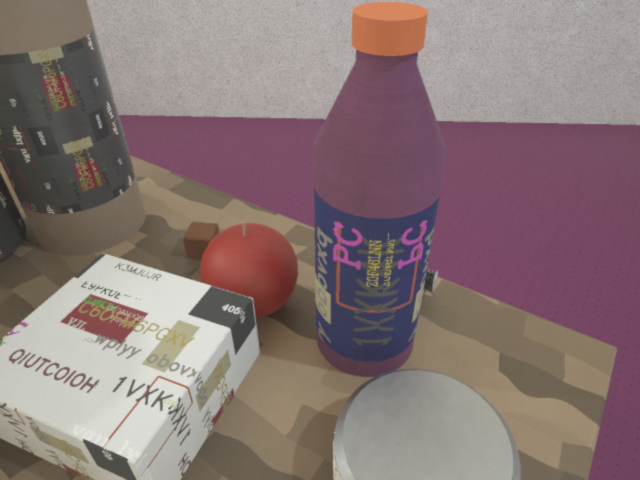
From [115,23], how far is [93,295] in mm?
2708

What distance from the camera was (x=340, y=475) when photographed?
0.21 m

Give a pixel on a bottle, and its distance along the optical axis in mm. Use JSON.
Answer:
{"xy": [376, 196], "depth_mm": 211}

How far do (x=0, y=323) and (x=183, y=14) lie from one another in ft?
8.28

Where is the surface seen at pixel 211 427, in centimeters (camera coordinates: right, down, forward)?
(-5.9, 10.2, 26.4)

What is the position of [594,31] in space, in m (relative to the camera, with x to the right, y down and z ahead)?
(1.374, -1.044, 2.424)

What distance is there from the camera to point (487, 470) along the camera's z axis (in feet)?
0.70

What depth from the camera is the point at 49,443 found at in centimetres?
23.1

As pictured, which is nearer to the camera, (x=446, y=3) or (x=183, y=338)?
(x=183, y=338)

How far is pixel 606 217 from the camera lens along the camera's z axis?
79.64 inches

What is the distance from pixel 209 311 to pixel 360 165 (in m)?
0.12

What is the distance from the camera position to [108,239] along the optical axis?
385 millimetres

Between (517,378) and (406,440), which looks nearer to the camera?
(406,440)

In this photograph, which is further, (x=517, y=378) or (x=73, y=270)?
(x=73, y=270)

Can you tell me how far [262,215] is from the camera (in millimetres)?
424

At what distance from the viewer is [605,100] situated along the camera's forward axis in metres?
2.64

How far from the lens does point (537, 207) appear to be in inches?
82.01

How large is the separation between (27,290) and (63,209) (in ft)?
0.21
